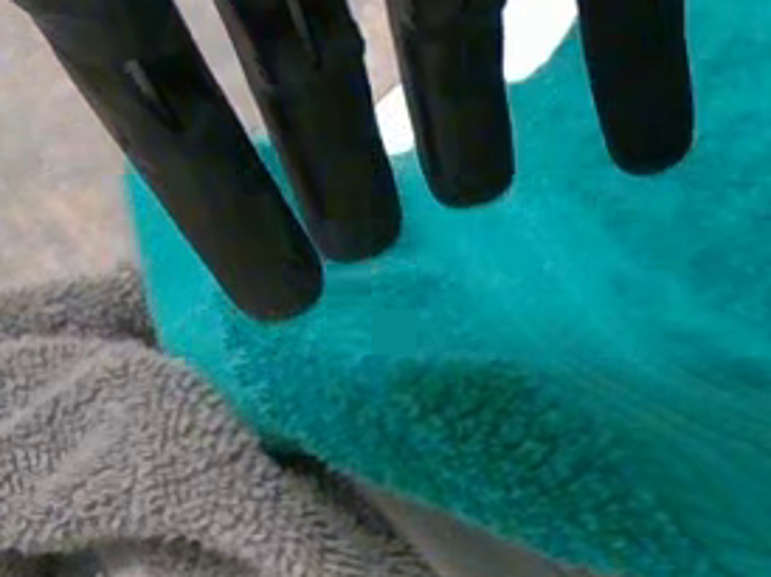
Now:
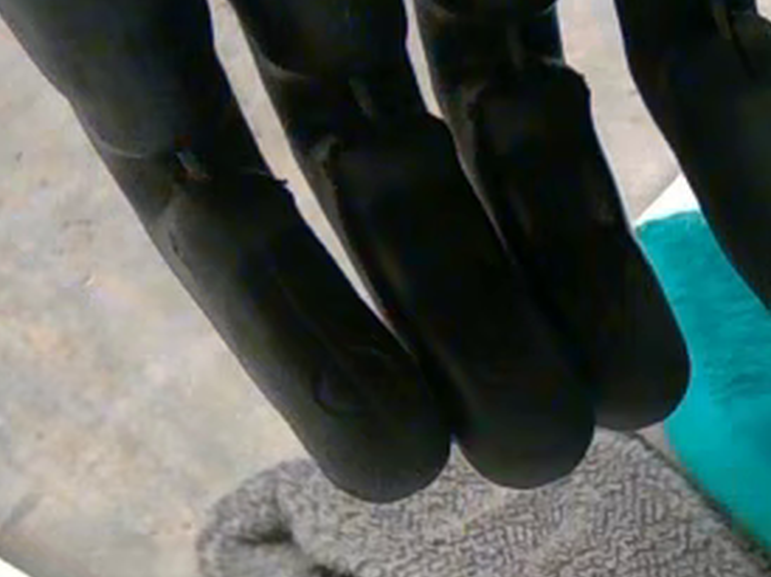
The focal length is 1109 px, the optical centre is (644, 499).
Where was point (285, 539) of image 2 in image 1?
out of view
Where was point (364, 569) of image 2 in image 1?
out of view
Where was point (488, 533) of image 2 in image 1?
out of view
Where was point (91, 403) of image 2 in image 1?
out of view
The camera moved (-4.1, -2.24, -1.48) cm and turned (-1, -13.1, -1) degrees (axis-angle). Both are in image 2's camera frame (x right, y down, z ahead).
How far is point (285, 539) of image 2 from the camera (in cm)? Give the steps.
Same point in image 1: out of view, so can't triangulate
Depth by eye ~ 28.3 cm
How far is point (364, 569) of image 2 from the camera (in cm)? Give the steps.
Same point in image 1: out of view, so can't triangulate
Depth by eye ~ 26.7 cm
